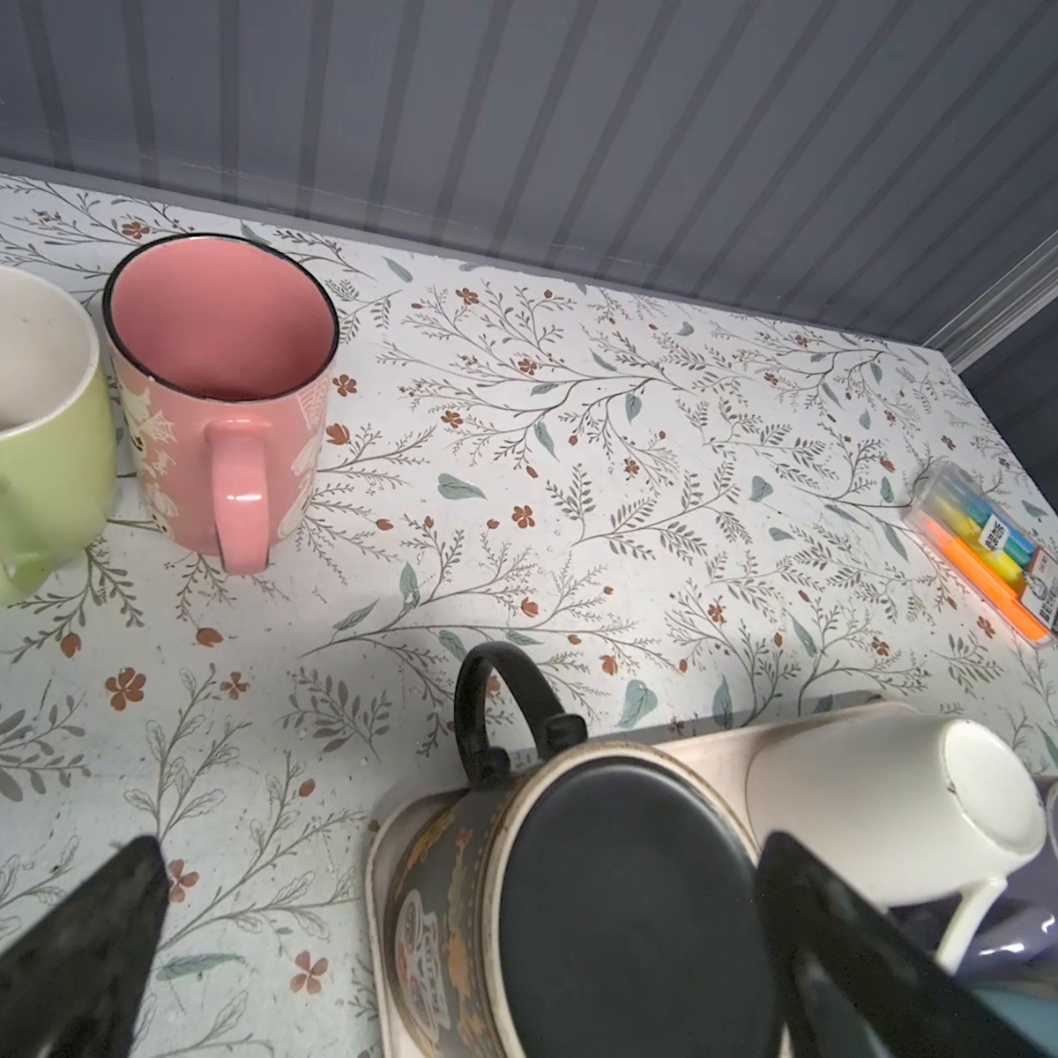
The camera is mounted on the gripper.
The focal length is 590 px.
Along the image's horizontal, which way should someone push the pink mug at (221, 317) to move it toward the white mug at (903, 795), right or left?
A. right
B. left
A. right
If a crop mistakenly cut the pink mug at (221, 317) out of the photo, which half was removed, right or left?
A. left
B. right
A. left
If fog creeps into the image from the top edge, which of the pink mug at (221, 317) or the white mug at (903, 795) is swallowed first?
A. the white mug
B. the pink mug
B. the pink mug
